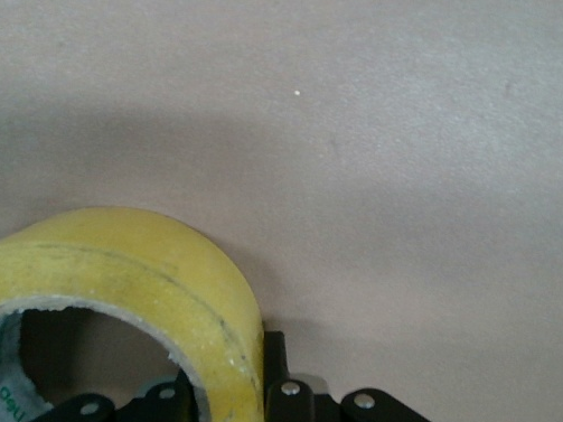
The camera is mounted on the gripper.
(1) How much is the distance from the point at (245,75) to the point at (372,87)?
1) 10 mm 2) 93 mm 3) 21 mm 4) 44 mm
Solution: 4)
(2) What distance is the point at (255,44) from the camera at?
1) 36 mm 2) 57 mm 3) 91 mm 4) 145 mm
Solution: 4)
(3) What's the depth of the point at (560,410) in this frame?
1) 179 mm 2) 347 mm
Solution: 1)
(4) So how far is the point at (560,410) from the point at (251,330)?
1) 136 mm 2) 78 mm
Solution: 1)
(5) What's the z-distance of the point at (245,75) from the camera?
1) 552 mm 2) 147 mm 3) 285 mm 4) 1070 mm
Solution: 2)
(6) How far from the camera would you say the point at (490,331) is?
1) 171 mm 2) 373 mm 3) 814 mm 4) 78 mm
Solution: 1)
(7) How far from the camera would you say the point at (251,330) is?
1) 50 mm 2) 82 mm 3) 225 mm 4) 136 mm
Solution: 4)
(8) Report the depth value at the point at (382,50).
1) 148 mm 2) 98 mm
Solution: 1)
